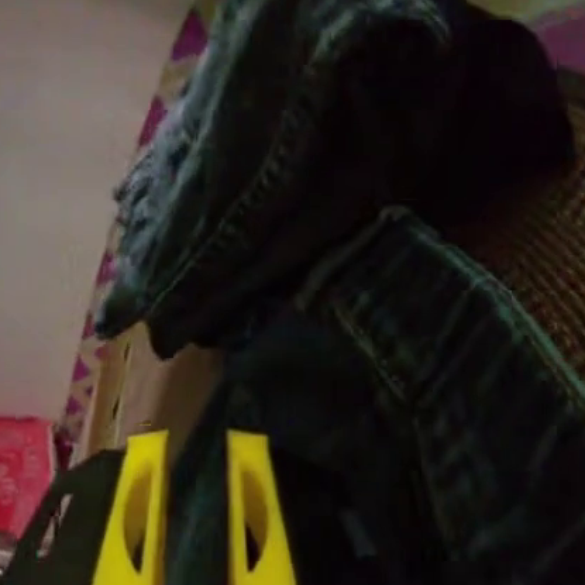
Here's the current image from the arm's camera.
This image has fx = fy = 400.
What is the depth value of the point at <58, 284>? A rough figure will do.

I'd say 2.2 metres.

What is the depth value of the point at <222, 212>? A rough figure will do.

I'd say 0.3 metres.

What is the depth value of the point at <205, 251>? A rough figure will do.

I'd say 0.3 metres.

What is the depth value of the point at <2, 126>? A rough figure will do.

I'd say 1.7 metres.

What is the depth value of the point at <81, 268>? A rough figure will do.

I'd say 2.2 metres.

